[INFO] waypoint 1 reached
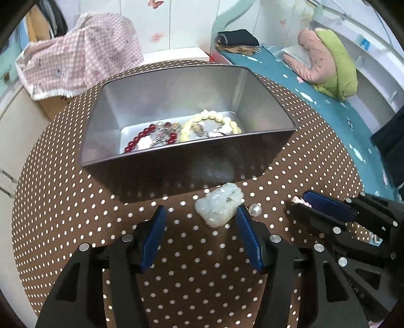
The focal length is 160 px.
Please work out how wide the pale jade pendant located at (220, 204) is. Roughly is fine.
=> about 29mm
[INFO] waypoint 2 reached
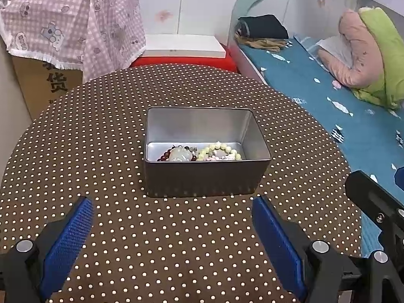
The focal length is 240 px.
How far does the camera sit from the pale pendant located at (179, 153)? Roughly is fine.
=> about 318mm
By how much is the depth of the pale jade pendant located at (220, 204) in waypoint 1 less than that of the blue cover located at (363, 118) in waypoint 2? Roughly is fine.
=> 832mm
